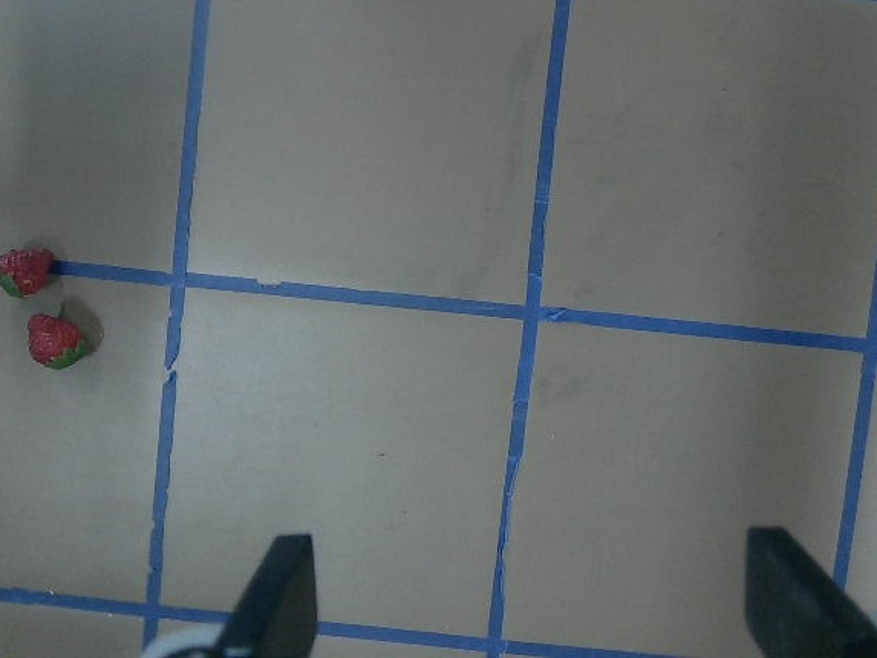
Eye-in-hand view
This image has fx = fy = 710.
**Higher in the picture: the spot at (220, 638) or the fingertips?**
In the picture, the fingertips appear higher than the spot at (220, 638).

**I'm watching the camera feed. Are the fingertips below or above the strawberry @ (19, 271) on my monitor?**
In the photo, the fingertips are below the strawberry @ (19, 271).

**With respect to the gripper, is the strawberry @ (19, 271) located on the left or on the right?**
Relative to my fingers, the strawberry @ (19, 271) is on my left.

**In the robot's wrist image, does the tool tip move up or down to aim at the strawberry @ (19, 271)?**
To face the strawberry @ (19, 271) head-on, the arm should shift in its camera frame up.

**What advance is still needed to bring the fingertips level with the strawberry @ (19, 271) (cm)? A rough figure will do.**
In the pointing direction, the distance still to close between the jaws and the strawberry @ (19, 271) is 30 cm.

